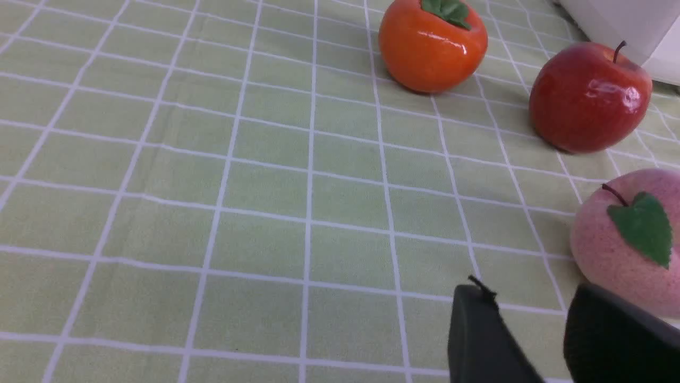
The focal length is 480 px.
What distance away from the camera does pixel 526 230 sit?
0.28 metres

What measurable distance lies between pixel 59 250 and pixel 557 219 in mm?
262

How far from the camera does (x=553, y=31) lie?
0.51 metres

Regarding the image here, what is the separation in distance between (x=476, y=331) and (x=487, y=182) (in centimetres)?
21.9

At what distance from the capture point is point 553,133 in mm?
331

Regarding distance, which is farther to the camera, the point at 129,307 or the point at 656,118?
the point at 656,118

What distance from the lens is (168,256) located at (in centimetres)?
21.0

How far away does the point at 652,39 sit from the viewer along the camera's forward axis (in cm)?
42.4

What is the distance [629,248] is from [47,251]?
256mm

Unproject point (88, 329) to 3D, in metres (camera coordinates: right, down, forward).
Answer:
(-0.094, 0.049, 0.179)

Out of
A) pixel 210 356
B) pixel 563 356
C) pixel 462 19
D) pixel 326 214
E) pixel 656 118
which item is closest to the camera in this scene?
pixel 563 356

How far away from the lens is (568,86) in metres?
0.31

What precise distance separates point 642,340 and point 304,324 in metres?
0.14

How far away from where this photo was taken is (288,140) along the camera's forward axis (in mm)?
282

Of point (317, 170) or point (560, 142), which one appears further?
point (560, 142)

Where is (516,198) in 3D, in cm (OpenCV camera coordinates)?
(10.6, 0.0, 29.6)

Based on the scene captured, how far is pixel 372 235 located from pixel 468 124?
14.1cm

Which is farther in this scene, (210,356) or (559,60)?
(559,60)

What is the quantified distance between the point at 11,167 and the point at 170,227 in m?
0.08

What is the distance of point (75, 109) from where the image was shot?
25.7 cm

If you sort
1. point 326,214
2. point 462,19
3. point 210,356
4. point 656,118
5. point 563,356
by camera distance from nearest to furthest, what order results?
point 563,356, point 210,356, point 326,214, point 462,19, point 656,118

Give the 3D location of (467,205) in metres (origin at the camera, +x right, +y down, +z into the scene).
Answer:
(0.072, 0.004, 0.280)

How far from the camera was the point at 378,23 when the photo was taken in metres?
0.42
